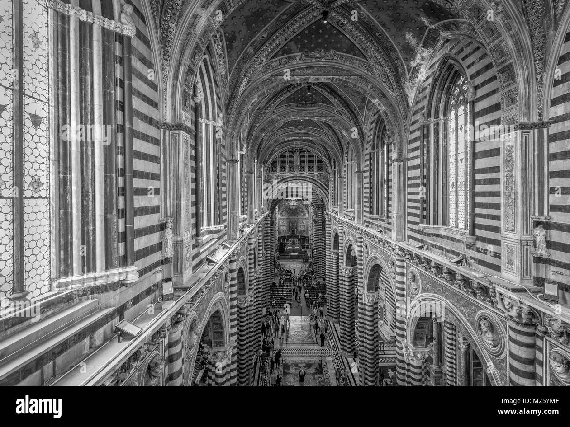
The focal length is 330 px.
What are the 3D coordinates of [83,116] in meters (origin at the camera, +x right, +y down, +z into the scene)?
(-2.92, -1.41, 4.86)

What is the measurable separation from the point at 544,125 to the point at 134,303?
898 cm

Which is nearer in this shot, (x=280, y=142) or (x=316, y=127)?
(x=316, y=127)

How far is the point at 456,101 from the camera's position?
439 inches

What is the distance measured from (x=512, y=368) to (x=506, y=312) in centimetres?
135

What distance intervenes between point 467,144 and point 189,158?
8.32 metres

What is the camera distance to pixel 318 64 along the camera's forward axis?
46.8 feet

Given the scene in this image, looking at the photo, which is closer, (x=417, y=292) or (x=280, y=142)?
(x=417, y=292)

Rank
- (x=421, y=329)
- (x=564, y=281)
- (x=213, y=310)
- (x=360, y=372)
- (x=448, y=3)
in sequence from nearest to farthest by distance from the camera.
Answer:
(x=564, y=281) → (x=448, y=3) → (x=213, y=310) → (x=421, y=329) → (x=360, y=372)

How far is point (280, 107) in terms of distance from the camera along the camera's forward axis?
72.9 feet

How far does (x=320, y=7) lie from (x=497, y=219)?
8992 millimetres

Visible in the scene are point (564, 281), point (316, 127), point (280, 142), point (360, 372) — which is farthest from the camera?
point (280, 142)

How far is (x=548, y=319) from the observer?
21.8 feet

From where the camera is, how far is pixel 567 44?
6.59m

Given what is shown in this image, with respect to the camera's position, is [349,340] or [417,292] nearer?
[417,292]

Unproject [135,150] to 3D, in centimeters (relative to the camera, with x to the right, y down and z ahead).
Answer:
(-264, -112, 589)

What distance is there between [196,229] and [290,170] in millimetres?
30325

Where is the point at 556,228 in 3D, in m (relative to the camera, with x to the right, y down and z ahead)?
(5.67, 0.31, 6.92)

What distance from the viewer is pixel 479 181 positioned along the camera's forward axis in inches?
364

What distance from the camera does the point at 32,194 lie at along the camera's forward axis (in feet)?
14.0

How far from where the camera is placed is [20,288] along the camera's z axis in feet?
12.8

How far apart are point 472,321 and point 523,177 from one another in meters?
4.41
